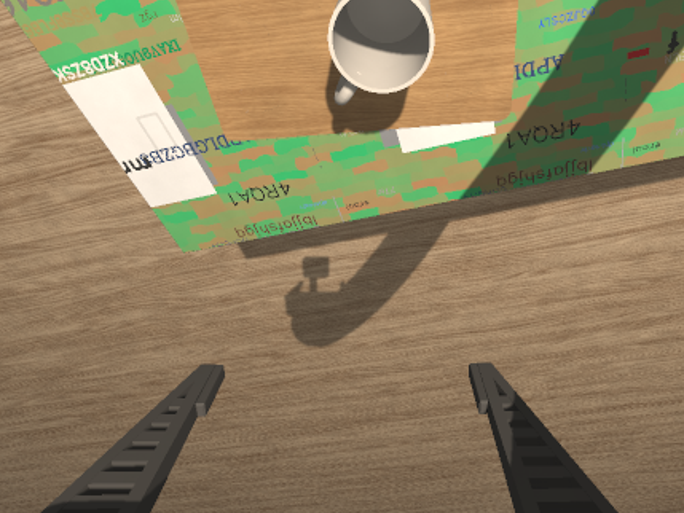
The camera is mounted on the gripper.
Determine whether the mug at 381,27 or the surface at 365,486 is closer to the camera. the mug at 381,27
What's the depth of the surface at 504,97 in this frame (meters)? approximately 0.438 m
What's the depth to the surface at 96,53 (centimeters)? approximately 46.0 cm
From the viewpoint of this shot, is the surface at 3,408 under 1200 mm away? nope
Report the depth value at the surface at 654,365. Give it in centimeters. approximately 177.3 cm
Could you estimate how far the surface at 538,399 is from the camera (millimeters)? approximately 1993 mm
